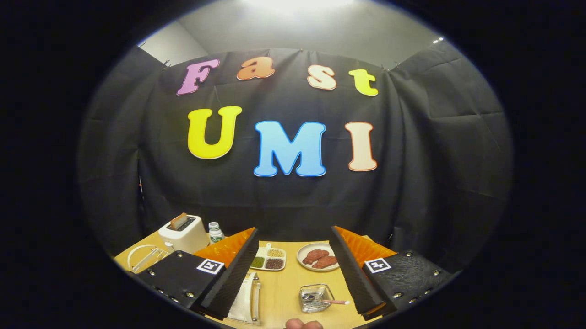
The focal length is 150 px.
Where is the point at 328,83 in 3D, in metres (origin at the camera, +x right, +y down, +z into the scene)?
(0.176, -0.553, 0.684)

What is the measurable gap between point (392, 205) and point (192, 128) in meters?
1.197

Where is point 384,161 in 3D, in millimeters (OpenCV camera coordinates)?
(485, -54, 734)

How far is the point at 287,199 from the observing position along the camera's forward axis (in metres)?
0.697

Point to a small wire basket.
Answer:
(315, 298)

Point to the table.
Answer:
[283,297]

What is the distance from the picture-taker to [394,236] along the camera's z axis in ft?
2.232

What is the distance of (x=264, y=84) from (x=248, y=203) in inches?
27.16

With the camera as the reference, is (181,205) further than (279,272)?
Yes

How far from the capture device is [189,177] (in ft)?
2.048

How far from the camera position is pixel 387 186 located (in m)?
0.727

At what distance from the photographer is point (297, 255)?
0.497 metres

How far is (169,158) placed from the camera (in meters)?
0.596

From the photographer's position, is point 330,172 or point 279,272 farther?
point 330,172

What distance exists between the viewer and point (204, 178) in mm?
638

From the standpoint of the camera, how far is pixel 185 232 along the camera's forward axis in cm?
35.9

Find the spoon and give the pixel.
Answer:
(332, 301)

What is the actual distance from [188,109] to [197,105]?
5.7cm

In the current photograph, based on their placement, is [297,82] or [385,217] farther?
[385,217]

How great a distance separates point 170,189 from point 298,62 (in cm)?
109.7
